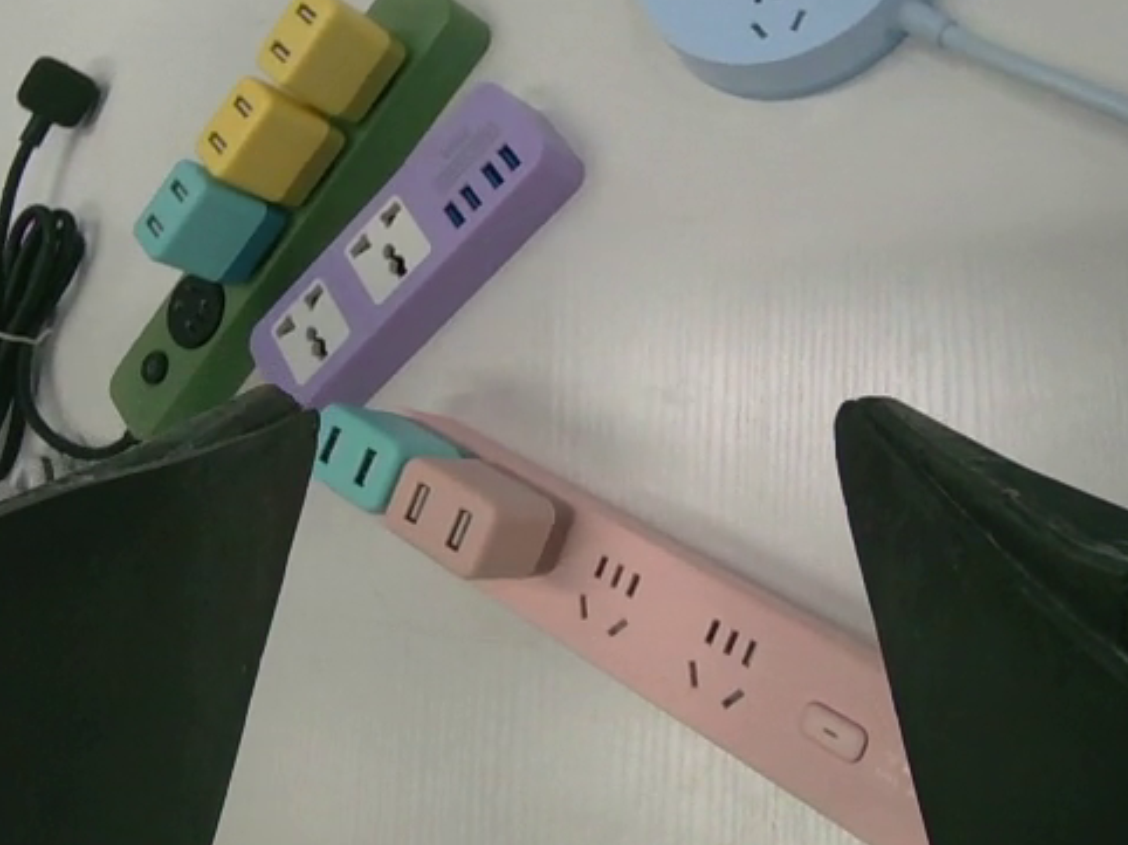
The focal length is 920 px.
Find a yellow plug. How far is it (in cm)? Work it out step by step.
Location: (328, 55)
Opposite edges: (281, 22), (381, 91)
Apparent size = √((381 - 281)² + (91 - 22)²) = 121 px
Actual size ≈ 4.7 cm
Distance = focal length · actual size / apparent size = 920 · 4.7 / 121 = 35.7 cm
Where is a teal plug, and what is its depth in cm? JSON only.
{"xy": [366, 445], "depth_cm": 29.6}
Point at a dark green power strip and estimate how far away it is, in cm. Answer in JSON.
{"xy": [188, 363], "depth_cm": 41.3}
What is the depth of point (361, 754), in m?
0.357
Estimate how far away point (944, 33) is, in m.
0.292
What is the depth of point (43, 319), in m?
0.510
